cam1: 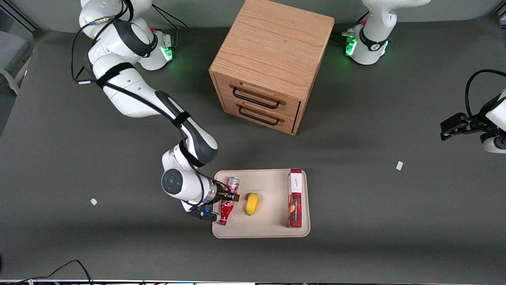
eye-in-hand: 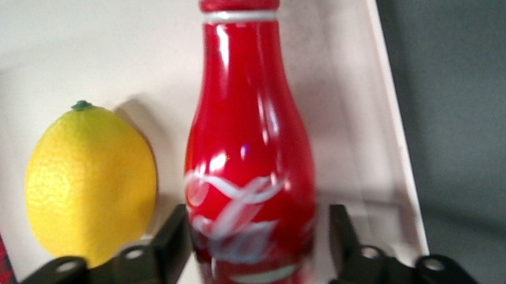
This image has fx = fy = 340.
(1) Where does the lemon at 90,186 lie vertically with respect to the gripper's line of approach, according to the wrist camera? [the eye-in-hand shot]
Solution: up by 1.9 cm
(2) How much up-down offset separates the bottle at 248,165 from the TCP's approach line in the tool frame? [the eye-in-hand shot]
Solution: up by 3.7 cm
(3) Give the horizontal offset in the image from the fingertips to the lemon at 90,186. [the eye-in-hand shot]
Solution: left by 7.2 cm
